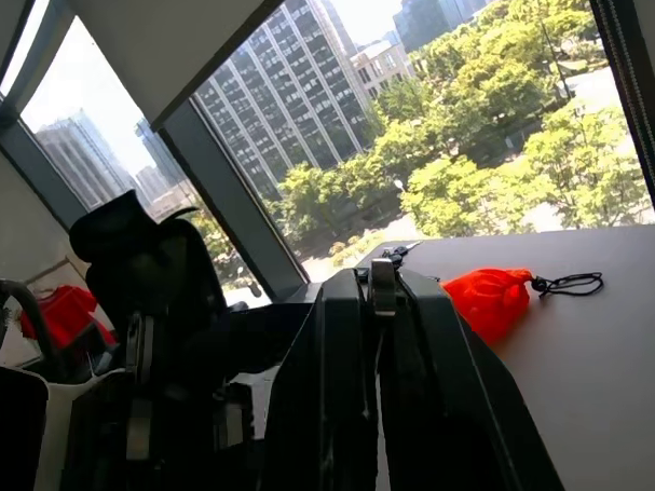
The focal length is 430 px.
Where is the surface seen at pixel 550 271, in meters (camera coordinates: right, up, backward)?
(0.290, -0.034, -0.548)

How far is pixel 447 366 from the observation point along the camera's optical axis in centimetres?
6.4

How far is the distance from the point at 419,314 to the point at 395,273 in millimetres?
19

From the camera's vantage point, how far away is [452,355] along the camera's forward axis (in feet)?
0.218

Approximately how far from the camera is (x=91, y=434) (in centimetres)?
14.3

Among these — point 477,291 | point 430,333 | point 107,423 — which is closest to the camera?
point 430,333

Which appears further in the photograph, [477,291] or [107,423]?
[477,291]

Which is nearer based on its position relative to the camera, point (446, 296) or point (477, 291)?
point (446, 296)

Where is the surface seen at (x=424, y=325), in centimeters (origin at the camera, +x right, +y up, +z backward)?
(1.6, -1.4, -7.2)

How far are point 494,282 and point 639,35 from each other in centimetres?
41.9

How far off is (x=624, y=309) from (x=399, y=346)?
47.0cm

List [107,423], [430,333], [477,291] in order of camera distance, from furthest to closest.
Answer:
[477,291]
[107,423]
[430,333]

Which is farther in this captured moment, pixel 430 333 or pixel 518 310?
pixel 518 310

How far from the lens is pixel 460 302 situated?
49.5 cm

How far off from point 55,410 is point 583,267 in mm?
560

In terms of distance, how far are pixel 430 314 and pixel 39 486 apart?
0.460 ft

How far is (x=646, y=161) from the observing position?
0.658 meters

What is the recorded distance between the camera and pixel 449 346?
6.8cm

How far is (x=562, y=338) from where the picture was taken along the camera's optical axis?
17.46 inches

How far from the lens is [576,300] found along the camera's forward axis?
48.0cm

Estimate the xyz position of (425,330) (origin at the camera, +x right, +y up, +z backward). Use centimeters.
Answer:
(1.6, -1.4, -7.0)

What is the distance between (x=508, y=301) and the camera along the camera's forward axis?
0.494 m
